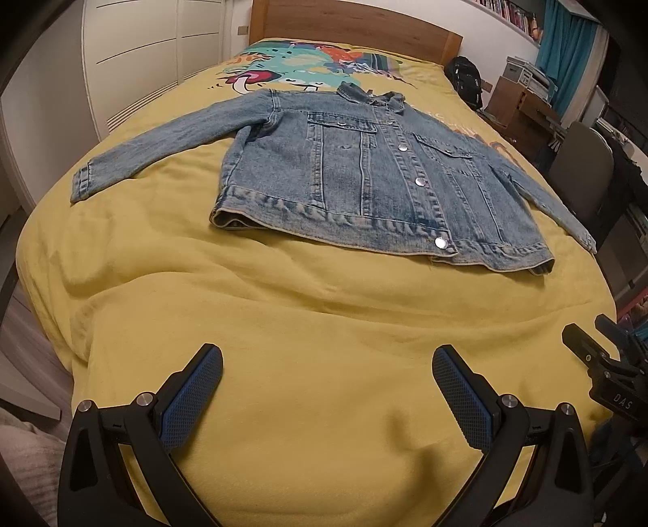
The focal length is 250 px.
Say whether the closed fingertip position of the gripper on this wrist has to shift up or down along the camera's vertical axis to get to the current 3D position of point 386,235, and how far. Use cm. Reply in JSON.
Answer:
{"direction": "up", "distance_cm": 7.5}

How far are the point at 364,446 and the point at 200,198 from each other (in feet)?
0.978

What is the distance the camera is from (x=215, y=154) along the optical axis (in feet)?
1.021

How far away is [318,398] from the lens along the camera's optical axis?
16.2 cm

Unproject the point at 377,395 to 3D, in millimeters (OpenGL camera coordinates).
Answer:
(39, -91, -169)

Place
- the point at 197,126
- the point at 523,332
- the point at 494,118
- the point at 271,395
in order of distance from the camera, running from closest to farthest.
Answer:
the point at 271,395 → the point at 523,332 → the point at 197,126 → the point at 494,118

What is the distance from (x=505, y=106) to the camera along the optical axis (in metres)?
1.229

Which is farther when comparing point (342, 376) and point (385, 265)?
point (385, 265)

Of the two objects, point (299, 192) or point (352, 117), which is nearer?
point (299, 192)

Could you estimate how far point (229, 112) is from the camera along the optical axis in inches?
15.05

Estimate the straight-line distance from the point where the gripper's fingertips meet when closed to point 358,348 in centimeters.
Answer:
7.2

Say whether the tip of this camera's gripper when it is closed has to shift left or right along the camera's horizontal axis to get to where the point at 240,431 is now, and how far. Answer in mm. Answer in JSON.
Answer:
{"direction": "left", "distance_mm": 56}

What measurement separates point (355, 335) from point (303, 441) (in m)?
0.095

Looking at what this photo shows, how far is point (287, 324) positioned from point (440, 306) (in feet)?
0.494

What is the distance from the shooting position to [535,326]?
23.1cm

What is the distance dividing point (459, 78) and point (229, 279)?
198.5 cm

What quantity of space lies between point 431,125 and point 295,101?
0.332 m

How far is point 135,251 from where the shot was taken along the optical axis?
0.653 feet

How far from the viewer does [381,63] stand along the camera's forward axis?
107.0cm

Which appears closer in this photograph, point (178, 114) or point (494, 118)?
point (178, 114)

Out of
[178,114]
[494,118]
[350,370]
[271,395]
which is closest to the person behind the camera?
[271,395]

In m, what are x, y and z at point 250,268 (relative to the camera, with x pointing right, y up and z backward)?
(-0.069, 0.005, -0.223)

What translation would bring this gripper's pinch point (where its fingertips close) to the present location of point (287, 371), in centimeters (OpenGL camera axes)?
(-2.7, -3.6, -4.1)

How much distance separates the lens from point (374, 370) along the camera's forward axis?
7.16 inches

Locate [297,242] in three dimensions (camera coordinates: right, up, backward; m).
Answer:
(-0.027, 0.031, -0.244)

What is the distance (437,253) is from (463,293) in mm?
53

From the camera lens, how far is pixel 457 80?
3.874 feet
